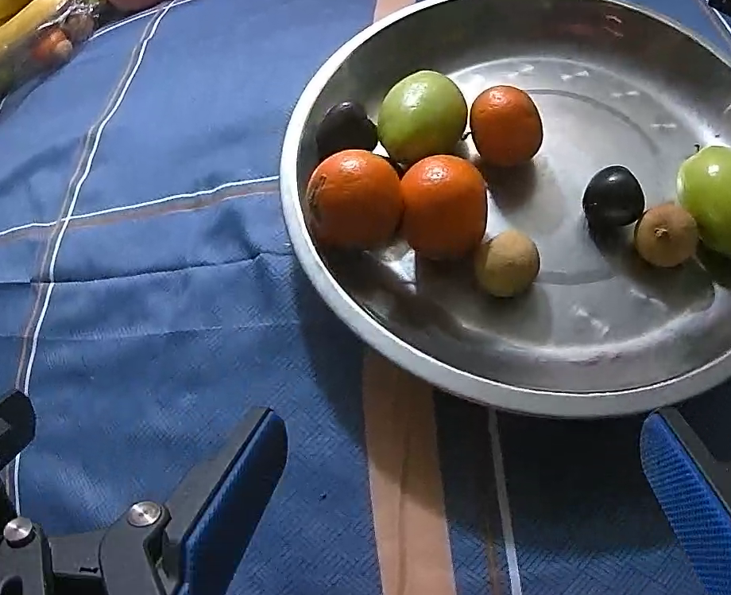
closer to viewer the blue checked tablecloth seen at column 145, row 307 vs the small brown kiwi-like fruit seen at column 505, row 262 - the small brown kiwi-like fruit
closer to viewer the dark plum seen at column 346, row 127 vs the spot at column 273, row 40 - the dark plum seen at column 346, row 127
closer to viewer the spot at column 292, row 1 vs the round stainless-steel tray seen at column 622, row 52 - the round stainless-steel tray seen at column 622, row 52
closer to viewer the spot at column 130, row 556 vs the spot at column 56, row 360 - the spot at column 130, row 556
the green apple seen at column 422, row 116 camera distance - 19.1 cm
